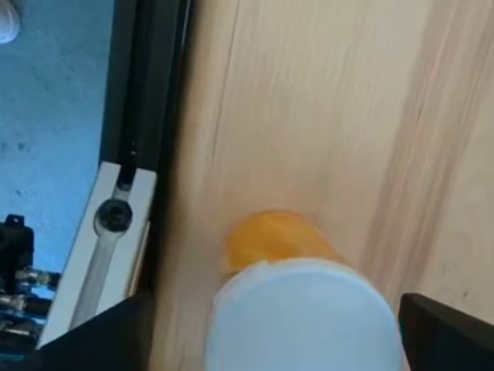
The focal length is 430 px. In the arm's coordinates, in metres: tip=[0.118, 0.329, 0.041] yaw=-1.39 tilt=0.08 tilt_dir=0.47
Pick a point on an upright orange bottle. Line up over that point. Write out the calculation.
Upright orange bottle: at (301, 337)
Where the gripper would land: (287, 309)
Offset right in the image ≈ 0.002 m
Offset up in the image ≈ 0.001 m
Image right, in the arm's axes = (cos(yaw), sin(yaw)) = (cos(-1.39), sin(-1.39)) = (0.180, -0.984)
Image up, in the arm's axes = (-sin(yaw), cos(yaw)) = (0.984, 0.180)
Move = offset right · image right + offset up · image up = 0.002 · (0.180, -0.984) + 0.001 · (0.984, 0.180) = (0.001, -0.002) m
Goal = tip + move = (0.118, 0.329) + (0.001, -0.002) = (0.119, 0.327) m
Distance to move = √(0.001² + (-0.002)²) = 0.002 m
Lined up to begin with (within 0.02 m)? 0.002 < 0.02, so yes
